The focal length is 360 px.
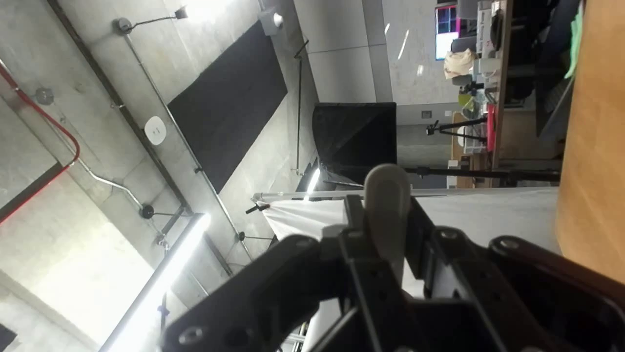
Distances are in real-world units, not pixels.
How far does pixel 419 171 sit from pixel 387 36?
12.800ft

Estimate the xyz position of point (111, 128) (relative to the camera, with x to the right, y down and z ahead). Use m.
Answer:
(-1.527, -0.374, 2.702)

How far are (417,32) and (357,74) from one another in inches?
38.82

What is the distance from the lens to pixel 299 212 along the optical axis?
6.625 feet

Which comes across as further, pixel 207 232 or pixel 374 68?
pixel 374 68

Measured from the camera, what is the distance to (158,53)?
117.64 inches

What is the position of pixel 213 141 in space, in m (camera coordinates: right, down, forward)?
(-0.957, -0.350, 3.390)

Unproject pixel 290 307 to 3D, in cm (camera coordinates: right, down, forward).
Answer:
(-0.8, 4.3, 11.9)

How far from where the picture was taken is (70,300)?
2423mm

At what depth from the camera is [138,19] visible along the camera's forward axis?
9.292 feet

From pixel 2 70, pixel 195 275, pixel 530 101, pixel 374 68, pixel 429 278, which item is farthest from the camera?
pixel 374 68

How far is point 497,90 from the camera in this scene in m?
2.17

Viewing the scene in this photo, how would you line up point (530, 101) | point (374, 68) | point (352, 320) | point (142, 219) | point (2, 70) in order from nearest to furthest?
point (352, 320) → point (2, 70) → point (530, 101) → point (142, 219) → point (374, 68)

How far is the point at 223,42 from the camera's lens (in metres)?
3.66

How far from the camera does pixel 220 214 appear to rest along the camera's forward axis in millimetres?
3662

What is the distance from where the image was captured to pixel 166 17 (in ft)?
10.02

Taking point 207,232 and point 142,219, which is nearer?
point 142,219

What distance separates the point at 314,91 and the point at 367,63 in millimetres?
863

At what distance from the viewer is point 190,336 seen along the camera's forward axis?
0.08 meters

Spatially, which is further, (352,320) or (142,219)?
(142,219)

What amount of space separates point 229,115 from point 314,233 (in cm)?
203.6

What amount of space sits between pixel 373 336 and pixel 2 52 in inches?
112.28

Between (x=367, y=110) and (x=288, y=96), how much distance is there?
11.176 feet
